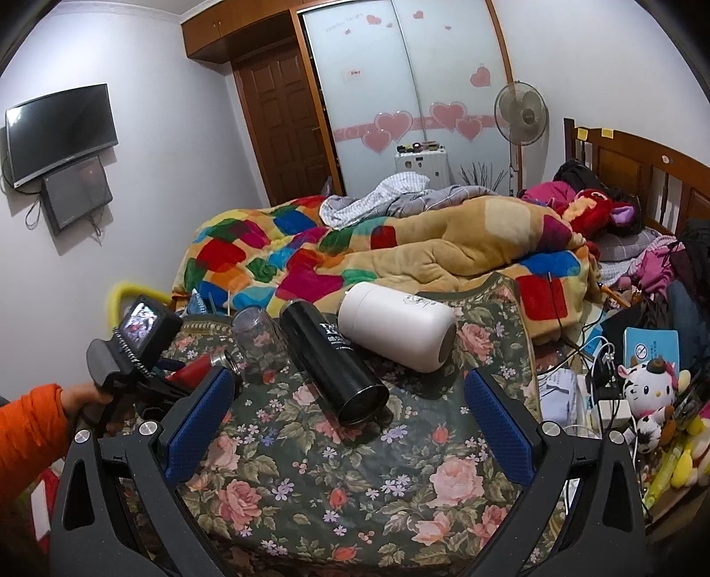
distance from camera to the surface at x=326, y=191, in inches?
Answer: About 96.7 in.
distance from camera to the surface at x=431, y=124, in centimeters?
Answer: About 169.6 cm.
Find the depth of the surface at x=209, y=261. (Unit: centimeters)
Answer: About 79.8 cm.
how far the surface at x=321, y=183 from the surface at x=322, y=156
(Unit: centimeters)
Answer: About 29.1 cm.
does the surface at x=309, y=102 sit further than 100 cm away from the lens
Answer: Yes.
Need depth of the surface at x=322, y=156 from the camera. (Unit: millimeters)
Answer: About 2494 mm.
